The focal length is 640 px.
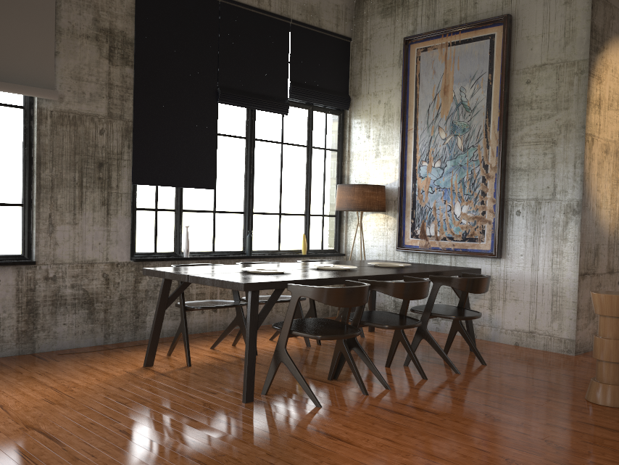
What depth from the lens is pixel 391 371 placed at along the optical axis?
6.59 m

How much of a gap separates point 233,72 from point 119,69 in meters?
1.71

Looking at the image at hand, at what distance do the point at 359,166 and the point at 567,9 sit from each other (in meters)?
3.65

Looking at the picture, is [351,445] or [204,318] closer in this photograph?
[351,445]

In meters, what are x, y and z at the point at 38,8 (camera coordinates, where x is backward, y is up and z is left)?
(-6.73, 2.36, 2.85)

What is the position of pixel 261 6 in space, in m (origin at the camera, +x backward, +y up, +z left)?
(-8.92, 3.12, 0.67)

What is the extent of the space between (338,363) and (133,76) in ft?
13.6

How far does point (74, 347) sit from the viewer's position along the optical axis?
7.16 metres

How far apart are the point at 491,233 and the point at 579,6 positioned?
2896 mm

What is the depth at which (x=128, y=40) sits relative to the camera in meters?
7.51

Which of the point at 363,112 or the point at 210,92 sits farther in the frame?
the point at 363,112

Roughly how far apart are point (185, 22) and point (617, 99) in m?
5.57

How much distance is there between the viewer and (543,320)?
26.3 feet

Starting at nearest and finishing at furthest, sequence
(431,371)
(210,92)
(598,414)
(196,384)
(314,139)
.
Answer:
(598,414)
(196,384)
(431,371)
(210,92)
(314,139)

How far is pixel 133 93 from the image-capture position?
7.58 metres

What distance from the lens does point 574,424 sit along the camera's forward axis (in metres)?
5.06

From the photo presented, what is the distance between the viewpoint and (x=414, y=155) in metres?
9.34

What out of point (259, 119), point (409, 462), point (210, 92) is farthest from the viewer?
point (259, 119)

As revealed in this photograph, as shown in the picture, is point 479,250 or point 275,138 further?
point 275,138

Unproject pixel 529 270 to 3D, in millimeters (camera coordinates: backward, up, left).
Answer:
(-8147, -485, -2763)

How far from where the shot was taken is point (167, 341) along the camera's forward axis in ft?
25.5

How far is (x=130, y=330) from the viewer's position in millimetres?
7654

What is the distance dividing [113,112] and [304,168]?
323cm
